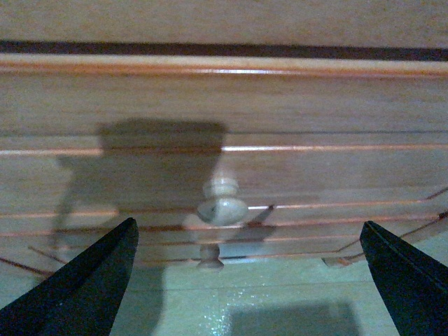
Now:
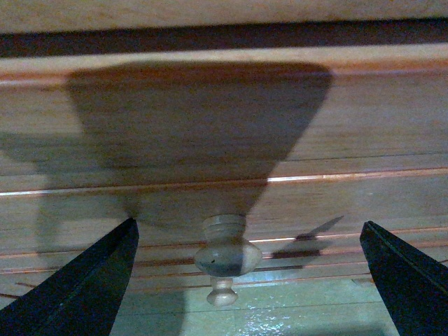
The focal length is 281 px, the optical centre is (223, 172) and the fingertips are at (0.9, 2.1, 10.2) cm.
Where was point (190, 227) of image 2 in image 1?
[189, 189]
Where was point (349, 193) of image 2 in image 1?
[313, 162]
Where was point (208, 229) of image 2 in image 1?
[205, 189]
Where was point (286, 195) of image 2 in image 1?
[266, 162]
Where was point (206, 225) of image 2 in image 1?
[204, 187]
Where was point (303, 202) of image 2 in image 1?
[279, 169]
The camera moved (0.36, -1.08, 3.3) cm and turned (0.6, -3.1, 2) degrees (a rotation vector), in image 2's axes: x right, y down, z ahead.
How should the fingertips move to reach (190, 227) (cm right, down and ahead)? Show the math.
Same point in image 1: (189, 189)
Lens distortion: small
Corrected for the turn = (189, 189) rotated by (-0.6, 3.1, -2) degrees = (205, 193)
Parallax in y = 193 - 227 = -34 px
Pixels from centre = 193 - 172 = 21 px
Depth = (focal length * move down - pixels from centre * move ahead) / parallax = (281 * (-1.08) - 21 * 3.3) / (-34) = (-303.48 - 69.3) / (-34) = -372.78 / (-34) = 11.0 cm
Right of the camera = (x - centre x) * depth / focal length = (190 - 223) * 11.0 / 281 = -1.3 cm
Down from the camera = (y - centre y) * depth / focal length = (227 - 172) * 11.0 / 281 = 2.2 cm
From the fingertips = (right, down, depth) - fingertips = (-1.3, 2.2, 11.0) - (0.9, 2.1, 10.2) = (-2.2, 0.1, 0.8) cm
Between the fingers? maybe
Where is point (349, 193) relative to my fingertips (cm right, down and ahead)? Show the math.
Same point in image 1: (313, 162)
Lens distortion: small
Corrected for the turn = (313, 162) rotated by (-0.6, 3.1, -2) degrees = (330, 161)
Parallax in y = 161 - 193 = -32 px
Pixels from centre = 161 - 172 = -11 px
Depth = (focal length * move down - pixels from centre * move ahead) / parallax = (281 * (-1.08) - (-11) * 3.3) / (-32) = (-303.48 - (-36.3)) / (-32) = -267.18 / (-32) = 8.3 cm
Right of the camera = (x - centre x) * depth / focal length = (349 - 223) * 8.3 / 281 = 3.7 cm
Down from the camera = (y - centre y) * depth / focal length = (193 - 172) * 8.3 / 281 = 0.6 cm
From the fingertips = (right, down, depth) - fingertips = (3.7, 0.6, 8.3) - (0.9, 2.1, 10.2) = (2.8, -1.5, -1.9) cm
Between the fingers? no
